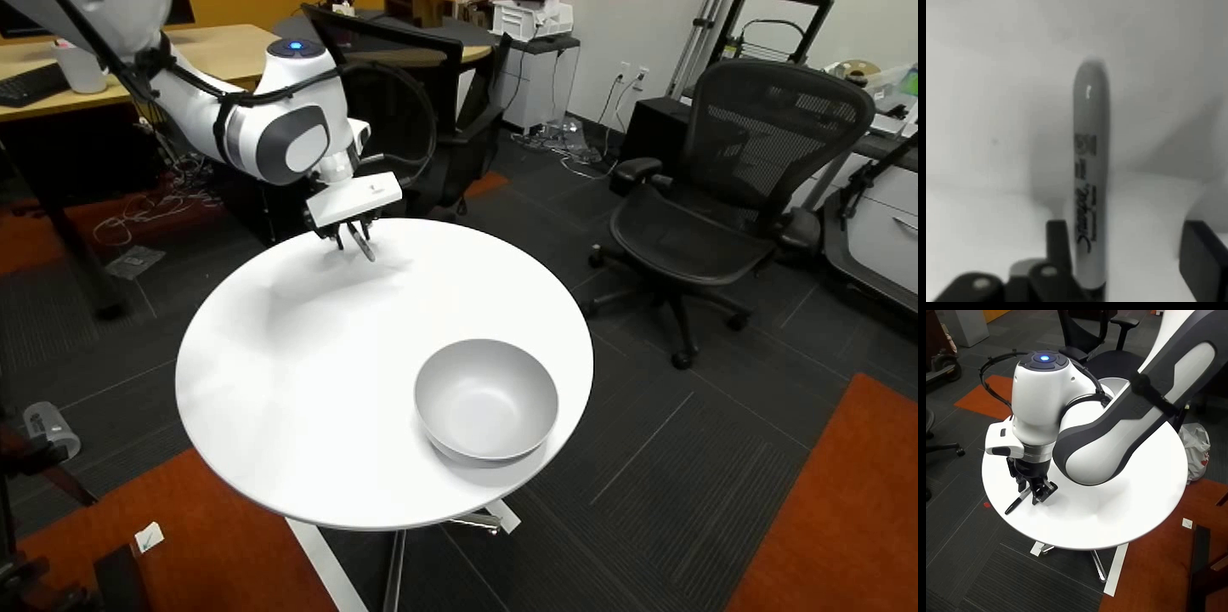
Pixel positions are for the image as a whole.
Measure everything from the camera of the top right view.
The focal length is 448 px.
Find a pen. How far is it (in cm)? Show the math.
Pixel: (1092, 174)
Edges: (1074, 174), (1108, 175)
Span in pixels = √((1108 − 1074)² + (175 − 174)²) = 34 px
Physical span ≈ 1.2 cm
Depth = focal length × physical span / span in pixels = 448 × 1.2 / 34 = 15.8 cm
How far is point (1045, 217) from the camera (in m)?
0.18
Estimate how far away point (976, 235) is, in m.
0.19
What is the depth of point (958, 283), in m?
0.12
